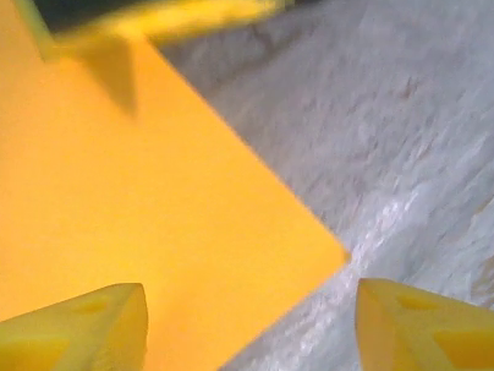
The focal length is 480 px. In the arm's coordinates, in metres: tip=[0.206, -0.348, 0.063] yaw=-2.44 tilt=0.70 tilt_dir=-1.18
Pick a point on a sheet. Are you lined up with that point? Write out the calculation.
Sheet: pixel (29, 198)
Spot straight below the gripper: (208, 283)
Gap right in the image ≈ -0.049 m
Gap up in the image ≈ 0.023 m
Image right, in the arm's axes = (cos(yaw), sin(yaw)) = (cos(-2.44), sin(-2.44)) = (-0.764, -0.645)
Image up, in the arm's axes = (-sin(yaw), cos(yaw)) = (0.645, -0.764)
Move = gap right × image right + gap up × image up = -0.049 × (-0.764, -0.645) + 0.023 × (0.645, -0.764) = (0.052, 0.014) m
Goal = tip + move = (0.206, -0.348) + (0.052, 0.014) = (0.258, -0.334) m
Distance to move = √(0.052² + 0.014²) = 0.054 m
Lined up (within 0.02 m)? 0.054 ≥ 0.02, so no
